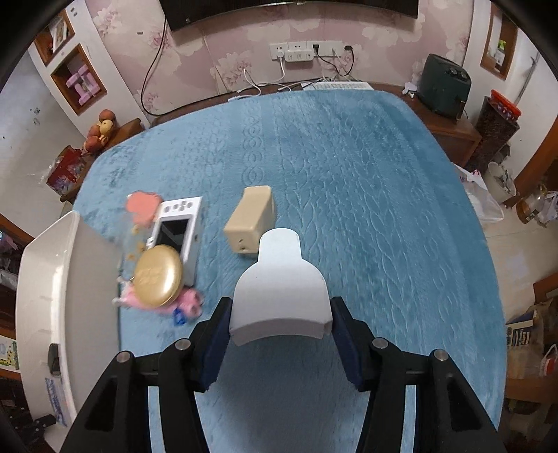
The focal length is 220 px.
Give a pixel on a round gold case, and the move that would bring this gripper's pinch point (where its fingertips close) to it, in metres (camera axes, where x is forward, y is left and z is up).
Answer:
(158,275), offset (0.019, 0.098, 0.013)

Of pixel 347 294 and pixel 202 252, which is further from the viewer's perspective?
pixel 202 252

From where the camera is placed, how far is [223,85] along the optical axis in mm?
814

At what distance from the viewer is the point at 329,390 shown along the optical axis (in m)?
0.134

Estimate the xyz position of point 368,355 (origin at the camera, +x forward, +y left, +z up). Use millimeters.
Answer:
(67, -31, -41)

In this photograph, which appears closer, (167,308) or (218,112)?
(167,308)

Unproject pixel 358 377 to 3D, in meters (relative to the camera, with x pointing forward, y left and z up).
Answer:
(0.060, -0.026, -0.045)

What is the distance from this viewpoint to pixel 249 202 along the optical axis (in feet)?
0.541

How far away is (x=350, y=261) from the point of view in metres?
0.173

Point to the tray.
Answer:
[45,278]

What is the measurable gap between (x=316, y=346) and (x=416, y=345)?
0.085 meters

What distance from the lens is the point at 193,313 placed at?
0.156 m

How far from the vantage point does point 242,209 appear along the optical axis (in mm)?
159

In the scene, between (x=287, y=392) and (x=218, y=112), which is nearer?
(x=287, y=392)

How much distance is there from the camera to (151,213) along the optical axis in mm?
206

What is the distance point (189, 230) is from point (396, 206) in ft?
0.645

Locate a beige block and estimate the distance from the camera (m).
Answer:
(251,217), 0.151 m

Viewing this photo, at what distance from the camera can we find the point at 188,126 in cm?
28.4

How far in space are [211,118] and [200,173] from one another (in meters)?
0.125

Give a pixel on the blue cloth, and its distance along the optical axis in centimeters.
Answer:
(348, 174), 20.8 centimeters

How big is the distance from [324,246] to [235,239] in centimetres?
7.5
